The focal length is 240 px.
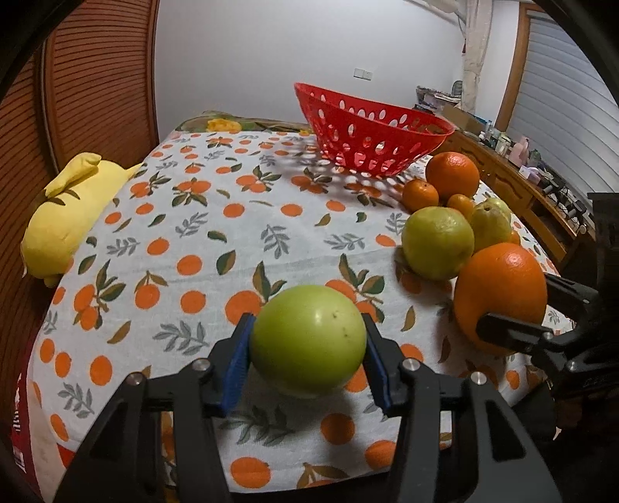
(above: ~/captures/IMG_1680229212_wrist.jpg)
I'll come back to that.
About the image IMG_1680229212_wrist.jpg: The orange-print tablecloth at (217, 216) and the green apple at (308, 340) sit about 168 millimetres from each other.
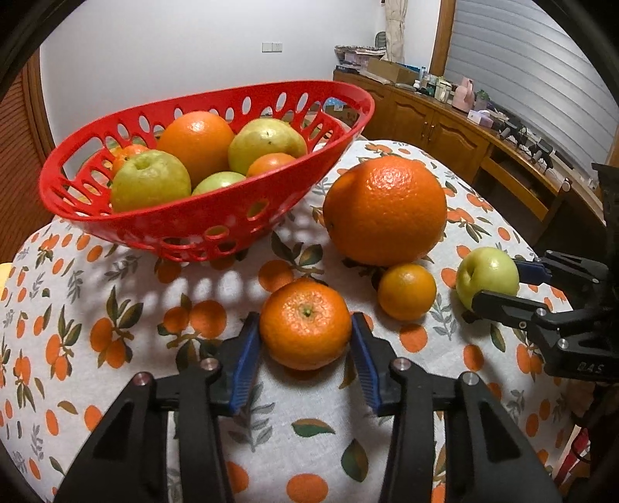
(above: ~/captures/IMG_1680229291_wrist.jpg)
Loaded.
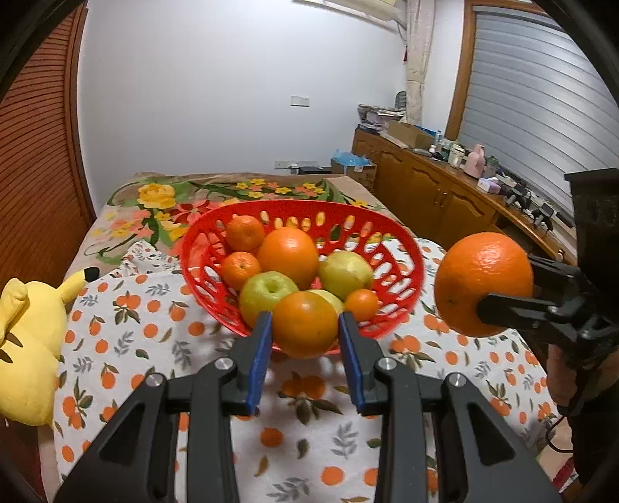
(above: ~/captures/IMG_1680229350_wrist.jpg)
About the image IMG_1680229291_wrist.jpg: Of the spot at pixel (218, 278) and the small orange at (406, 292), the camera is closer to the small orange at (406, 292).
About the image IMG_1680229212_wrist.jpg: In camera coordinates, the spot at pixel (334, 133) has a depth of 264 millimetres.
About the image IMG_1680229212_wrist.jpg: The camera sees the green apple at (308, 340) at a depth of 76 millimetres.
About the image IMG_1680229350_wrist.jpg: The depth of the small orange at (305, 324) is 105 millimetres.
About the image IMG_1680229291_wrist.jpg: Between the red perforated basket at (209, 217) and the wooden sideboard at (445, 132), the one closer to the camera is the red perforated basket.
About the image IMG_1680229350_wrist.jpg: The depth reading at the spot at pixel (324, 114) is 1867 millimetres.
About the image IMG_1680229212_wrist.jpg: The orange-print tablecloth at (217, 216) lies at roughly 207 millimetres from the camera.
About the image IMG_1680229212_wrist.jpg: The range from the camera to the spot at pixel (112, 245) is 163 millimetres.
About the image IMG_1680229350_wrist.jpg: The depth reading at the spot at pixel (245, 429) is 169 millimetres.
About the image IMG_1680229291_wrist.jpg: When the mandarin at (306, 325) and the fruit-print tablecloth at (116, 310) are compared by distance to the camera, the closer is the mandarin.
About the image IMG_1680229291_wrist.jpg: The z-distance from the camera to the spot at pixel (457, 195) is 255 millimetres.
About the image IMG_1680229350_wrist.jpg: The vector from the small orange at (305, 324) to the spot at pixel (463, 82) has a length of 2148 millimetres.
